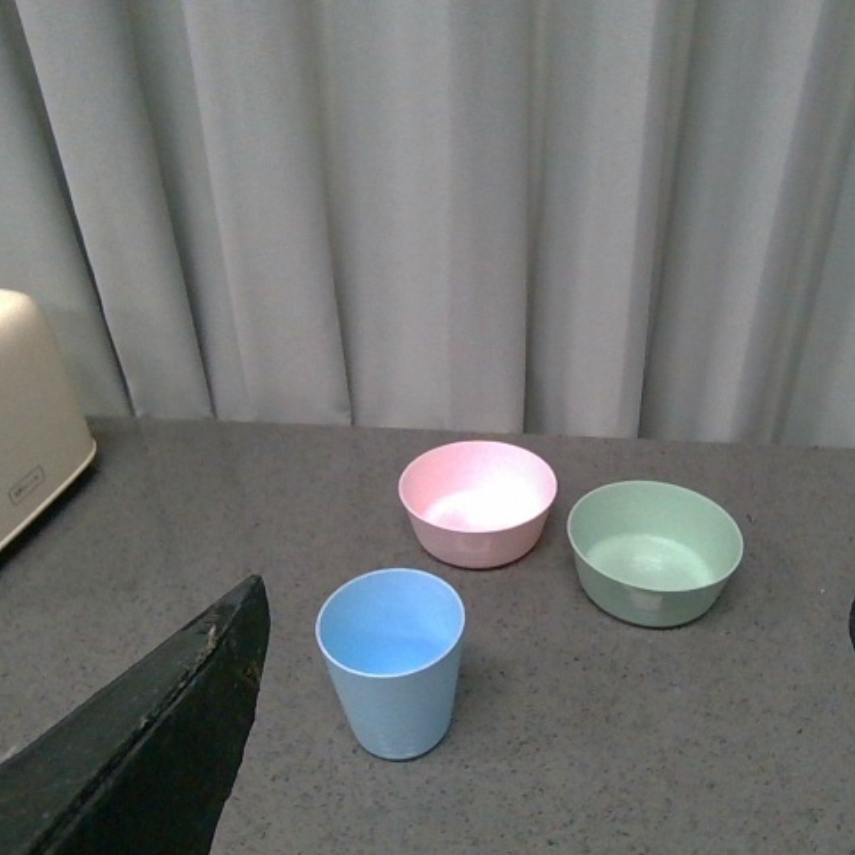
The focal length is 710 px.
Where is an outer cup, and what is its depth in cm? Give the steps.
Location: (389, 627)
Edge pixels: (371, 571), (434, 746)
Apparent size = sqrt((434 - 371)^2 + (746 - 571)^2) = 186 px
Actual size: about 10.0 cm
Distance from the camera = focal length * actual size / apparent size = 710 * 10.0 / 186 = 38.2 cm
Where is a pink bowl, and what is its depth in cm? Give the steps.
Location: (476, 497)
Edge pixels: (403, 504), (551, 504)
Apparent size = 551 - 403 = 148 px
Actual size: about 11.2 cm
Distance from the camera = focal length * actual size / apparent size = 710 * 11.2 / 148 = 53.7 cm
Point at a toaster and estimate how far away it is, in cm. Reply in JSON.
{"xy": [6, 440], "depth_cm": 52.1}
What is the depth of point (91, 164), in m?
0.553
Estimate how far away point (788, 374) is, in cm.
69.6
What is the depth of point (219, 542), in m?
0.549
